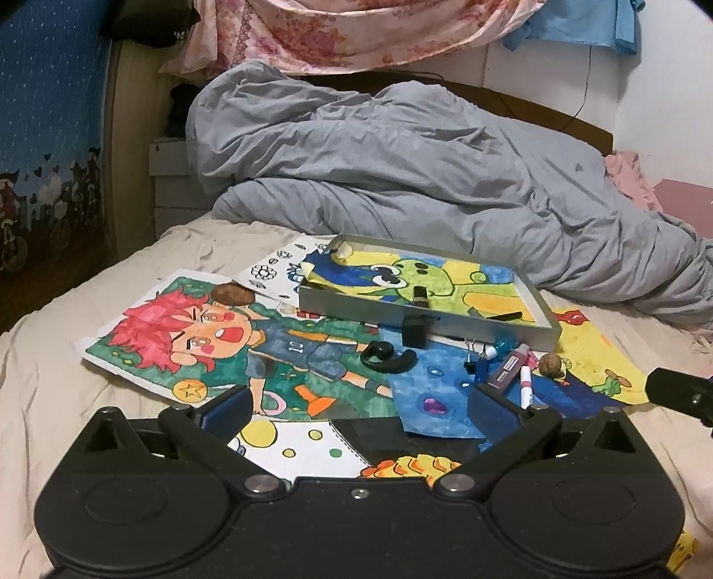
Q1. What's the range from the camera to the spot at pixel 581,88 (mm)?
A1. 1019 mm

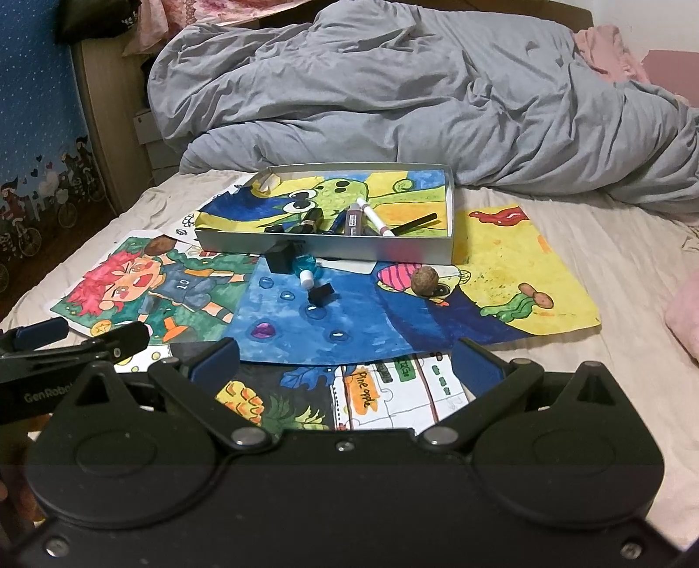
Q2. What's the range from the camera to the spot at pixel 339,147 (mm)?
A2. 572 mm

